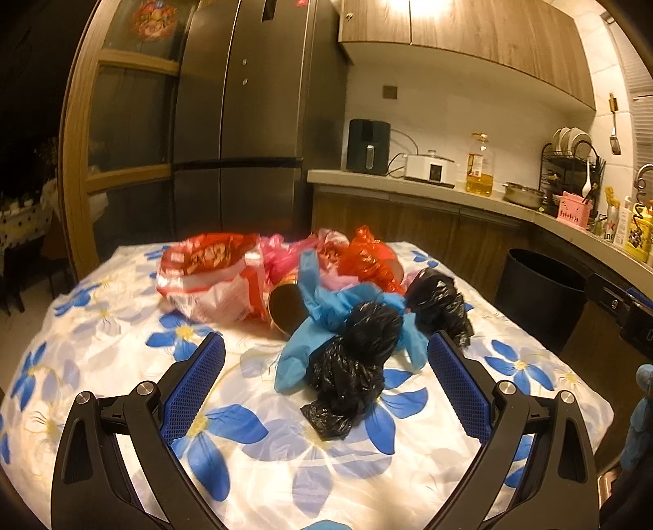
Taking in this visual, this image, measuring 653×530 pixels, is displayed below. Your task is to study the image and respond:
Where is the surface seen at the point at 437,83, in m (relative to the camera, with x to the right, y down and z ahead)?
(0.674, -1.094, 1.096)

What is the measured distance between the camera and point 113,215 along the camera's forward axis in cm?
84.5

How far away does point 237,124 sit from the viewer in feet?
2.824

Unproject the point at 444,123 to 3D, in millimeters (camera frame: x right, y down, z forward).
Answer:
(701, -839, 1186)

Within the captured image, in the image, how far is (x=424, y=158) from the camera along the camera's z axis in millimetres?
1037

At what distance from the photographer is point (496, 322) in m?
0.321

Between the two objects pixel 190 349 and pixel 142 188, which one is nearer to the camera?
pixel 190 349

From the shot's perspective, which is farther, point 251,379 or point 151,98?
point 151,98

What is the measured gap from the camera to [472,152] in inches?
41.35

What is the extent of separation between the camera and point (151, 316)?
0.806 feet

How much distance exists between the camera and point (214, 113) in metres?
0.868

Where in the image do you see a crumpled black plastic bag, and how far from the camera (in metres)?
[353, 363], 0.177 metres

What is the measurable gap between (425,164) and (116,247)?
4.994 feet

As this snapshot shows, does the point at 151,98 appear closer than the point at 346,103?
Yes

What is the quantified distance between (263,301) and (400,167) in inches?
48.64

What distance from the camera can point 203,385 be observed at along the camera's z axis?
0.283ft

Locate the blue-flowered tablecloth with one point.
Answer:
(123, 351)

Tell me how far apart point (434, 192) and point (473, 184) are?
437 millimetres

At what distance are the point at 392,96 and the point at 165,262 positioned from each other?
1508 mm
